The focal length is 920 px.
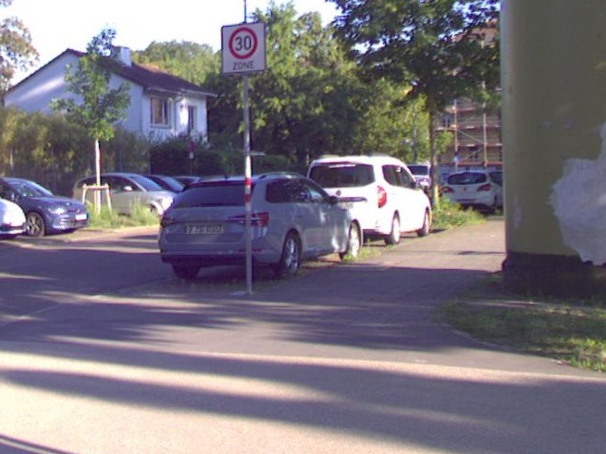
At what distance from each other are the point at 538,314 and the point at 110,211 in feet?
62.4

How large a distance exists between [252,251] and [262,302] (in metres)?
1.67

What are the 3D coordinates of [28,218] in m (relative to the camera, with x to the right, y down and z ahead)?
(-6.90, -0.15, 22.67)

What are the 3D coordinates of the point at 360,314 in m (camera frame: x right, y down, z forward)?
(0.50, 0.80, 9.26)

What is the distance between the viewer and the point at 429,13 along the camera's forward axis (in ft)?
77.4

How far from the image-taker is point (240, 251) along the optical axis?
12314mm

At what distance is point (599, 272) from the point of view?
33.3 feet

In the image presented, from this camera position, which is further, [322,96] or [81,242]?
[322,96]

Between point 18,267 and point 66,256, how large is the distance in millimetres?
2355

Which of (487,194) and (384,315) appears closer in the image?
(384,315)

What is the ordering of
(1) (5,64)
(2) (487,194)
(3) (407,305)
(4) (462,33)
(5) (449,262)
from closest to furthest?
(3) (407,305) < (5) (449,262) < (4) (462,33) < (2) (487,194) < (1) (5,64)

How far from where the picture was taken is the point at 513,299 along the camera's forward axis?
10326mm

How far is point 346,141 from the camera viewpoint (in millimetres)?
60843

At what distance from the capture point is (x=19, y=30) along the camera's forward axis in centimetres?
5719

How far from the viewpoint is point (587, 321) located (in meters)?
8.58

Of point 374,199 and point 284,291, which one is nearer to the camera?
point 284,291

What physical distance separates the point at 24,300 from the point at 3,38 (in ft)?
169

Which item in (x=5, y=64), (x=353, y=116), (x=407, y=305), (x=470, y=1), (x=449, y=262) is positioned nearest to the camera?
(x=407, y=305)

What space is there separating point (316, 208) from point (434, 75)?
12.1 m

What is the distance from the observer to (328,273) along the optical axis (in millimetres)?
13283

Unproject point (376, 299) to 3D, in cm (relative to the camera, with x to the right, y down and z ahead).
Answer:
(74, 75, 1058)

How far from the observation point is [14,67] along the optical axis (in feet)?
196

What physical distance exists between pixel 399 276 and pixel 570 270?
2.97m
